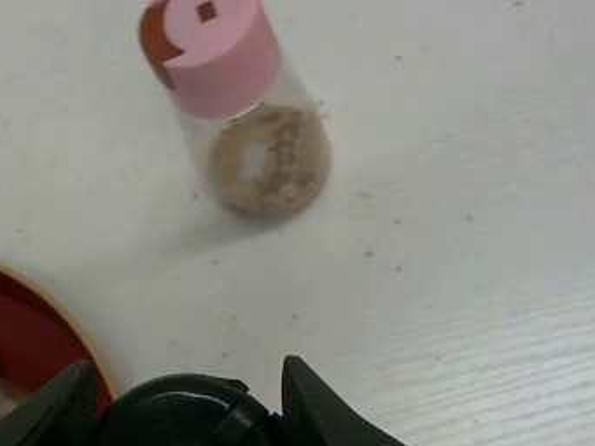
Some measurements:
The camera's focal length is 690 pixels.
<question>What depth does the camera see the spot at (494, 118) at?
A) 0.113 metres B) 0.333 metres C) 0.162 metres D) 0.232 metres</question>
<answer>B) 0.333 metres</answer>
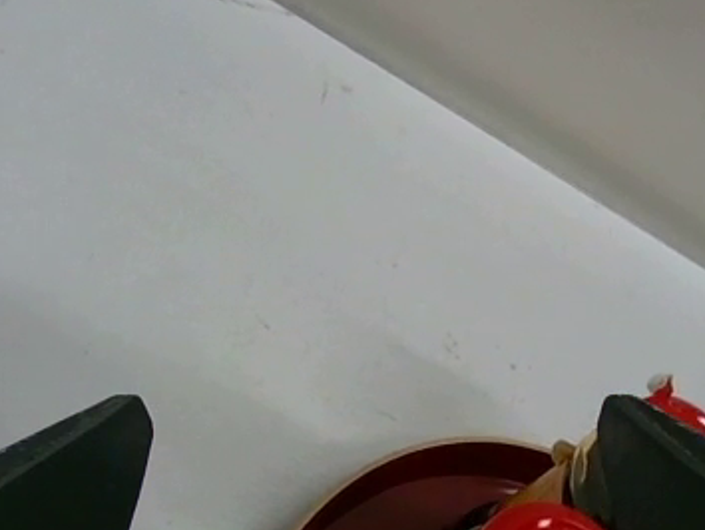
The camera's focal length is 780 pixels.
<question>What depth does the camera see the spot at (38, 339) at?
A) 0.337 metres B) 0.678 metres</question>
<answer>A) 0.337 metres</answer>
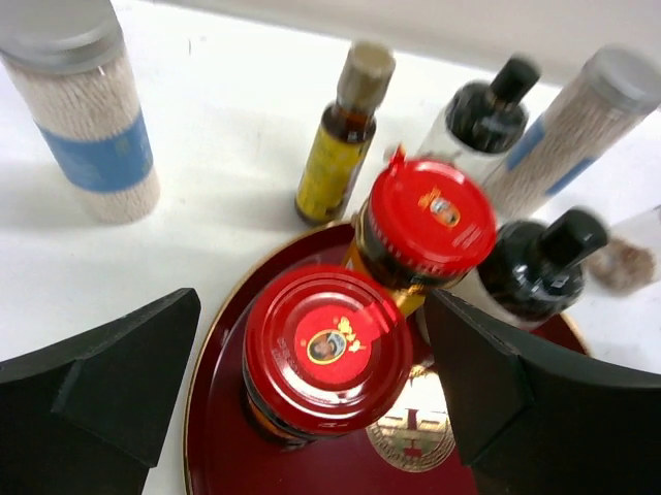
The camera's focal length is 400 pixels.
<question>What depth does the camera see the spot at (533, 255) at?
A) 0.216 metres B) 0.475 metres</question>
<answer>A) 0.216 metres</answer>
